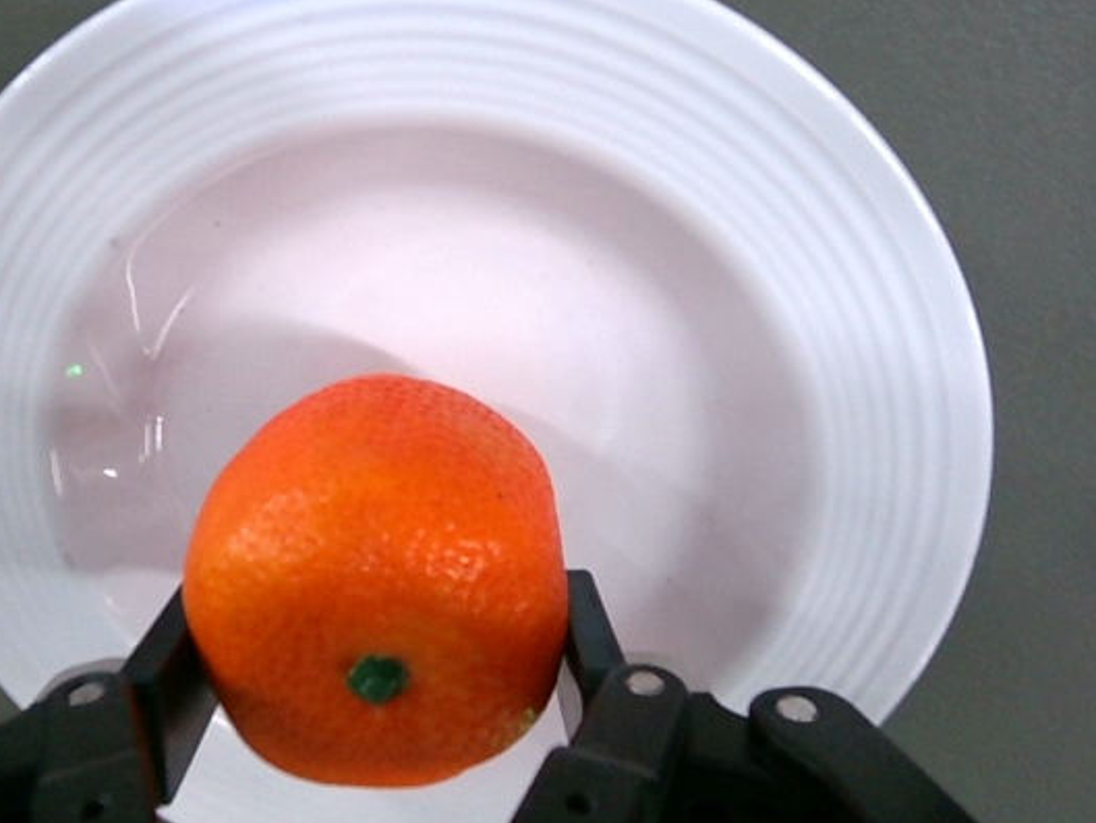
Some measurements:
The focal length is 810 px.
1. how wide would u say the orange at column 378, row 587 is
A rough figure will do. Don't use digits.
Six centimetres
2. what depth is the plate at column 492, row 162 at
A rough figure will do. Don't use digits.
Fifteen centimetres
